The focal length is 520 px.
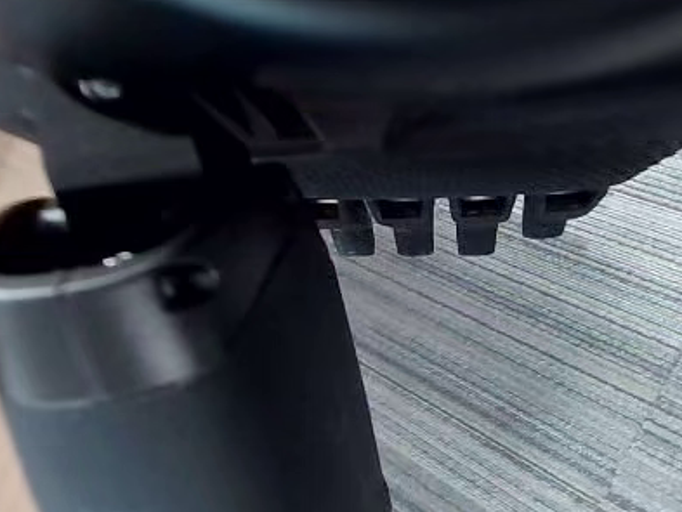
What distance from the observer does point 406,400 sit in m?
0.628

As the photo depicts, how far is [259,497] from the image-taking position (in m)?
0.061

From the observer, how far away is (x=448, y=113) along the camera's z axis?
0.200 feet

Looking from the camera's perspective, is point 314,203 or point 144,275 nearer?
point 144,275

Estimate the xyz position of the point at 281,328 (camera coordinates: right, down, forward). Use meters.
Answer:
(-0.007, 0.009, 0.063)

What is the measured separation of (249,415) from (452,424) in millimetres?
575

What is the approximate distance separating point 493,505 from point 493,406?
109 mm

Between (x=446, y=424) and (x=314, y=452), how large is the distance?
0.564 m

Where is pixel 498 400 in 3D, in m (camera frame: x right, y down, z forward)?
(0.179, 0.164, 0.563)

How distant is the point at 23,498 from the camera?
2.801 feet

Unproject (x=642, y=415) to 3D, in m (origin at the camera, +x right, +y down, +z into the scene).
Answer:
(0.303, 0.160, 0.475)

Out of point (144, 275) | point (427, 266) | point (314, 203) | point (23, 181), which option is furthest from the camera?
point (23, 181)

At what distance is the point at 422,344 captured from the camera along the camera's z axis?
63.4 cm

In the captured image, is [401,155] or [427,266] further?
[427,266]

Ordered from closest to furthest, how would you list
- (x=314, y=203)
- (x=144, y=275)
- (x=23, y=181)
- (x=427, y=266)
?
(x=144, y=275) → (x=314, y=203) → (x=427, y=266) → (x=23, y=181)

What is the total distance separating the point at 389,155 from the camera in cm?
7.0

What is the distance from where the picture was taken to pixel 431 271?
2.142 ft

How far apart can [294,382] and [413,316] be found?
59.6 cm

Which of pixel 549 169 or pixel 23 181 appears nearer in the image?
pixel 549 169

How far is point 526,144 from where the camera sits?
0.216 feet

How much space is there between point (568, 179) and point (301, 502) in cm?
5.8

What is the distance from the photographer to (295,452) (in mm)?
66

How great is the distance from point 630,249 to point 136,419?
574 millimetres
